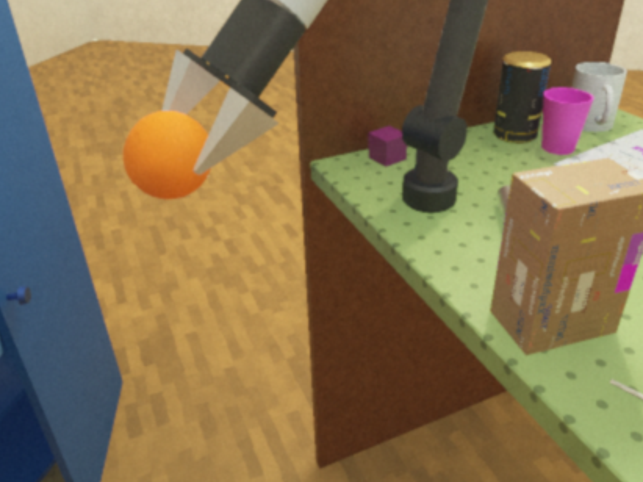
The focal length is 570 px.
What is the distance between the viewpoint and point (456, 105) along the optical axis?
0.638 m

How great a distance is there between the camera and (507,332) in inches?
20.23

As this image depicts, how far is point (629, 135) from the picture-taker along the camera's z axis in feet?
2.766

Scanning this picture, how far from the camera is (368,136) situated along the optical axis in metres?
0.806

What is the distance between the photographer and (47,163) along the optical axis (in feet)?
3.430

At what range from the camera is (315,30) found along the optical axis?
2.371 feet

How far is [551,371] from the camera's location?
1.562ft

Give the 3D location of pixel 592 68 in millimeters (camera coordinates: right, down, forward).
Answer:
(430, -275, 892)

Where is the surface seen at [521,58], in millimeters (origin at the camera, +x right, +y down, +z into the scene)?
(286, -260, 801)

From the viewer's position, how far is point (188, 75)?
1.514 feet

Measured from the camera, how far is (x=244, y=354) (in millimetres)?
1491
